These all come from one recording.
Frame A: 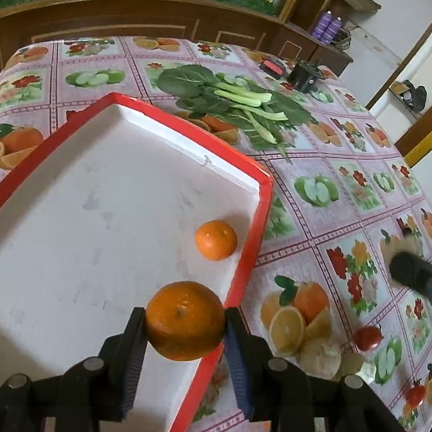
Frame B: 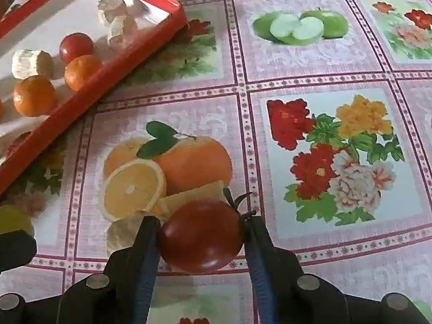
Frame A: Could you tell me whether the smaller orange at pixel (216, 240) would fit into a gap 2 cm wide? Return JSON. {"result": false}
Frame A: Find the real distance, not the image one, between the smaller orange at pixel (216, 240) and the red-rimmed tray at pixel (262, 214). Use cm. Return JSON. {"result_cm": 5.8}
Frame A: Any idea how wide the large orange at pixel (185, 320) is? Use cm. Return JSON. {"result_cm": 3.4}
